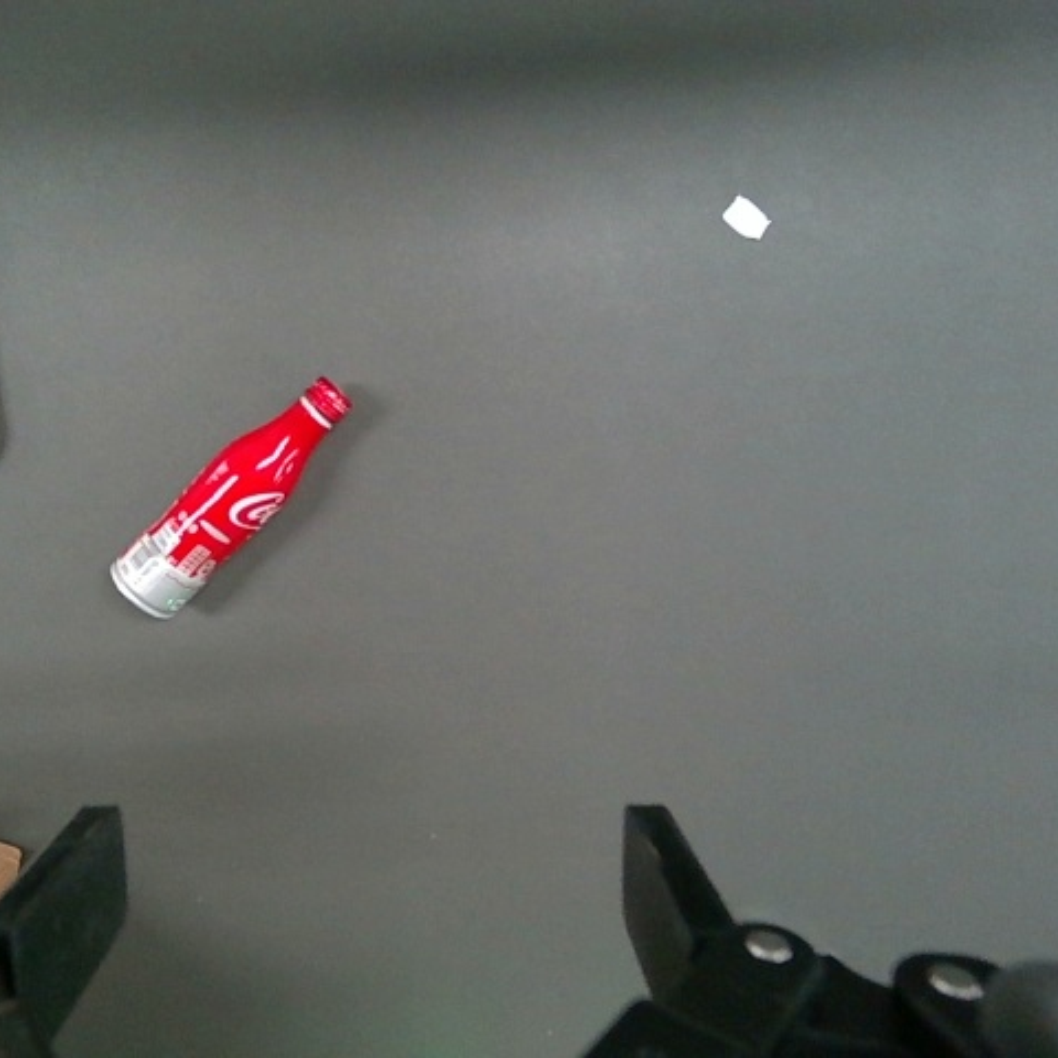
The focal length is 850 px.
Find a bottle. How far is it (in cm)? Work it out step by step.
Location: (243, 486)
Edge pixels: (131, 600), (340, 391)
Size in the image = √((340 − 131)² + (600 − 391)²) = 296 px
Actual size ≈ 18.4 cm
Depth = focal length × actual size ÷ size in the image = 850 × 18.4 ÷ 296 = 52.8 cm
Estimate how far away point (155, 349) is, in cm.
56.6
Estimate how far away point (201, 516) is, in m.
0.515
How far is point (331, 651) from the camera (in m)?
0.595
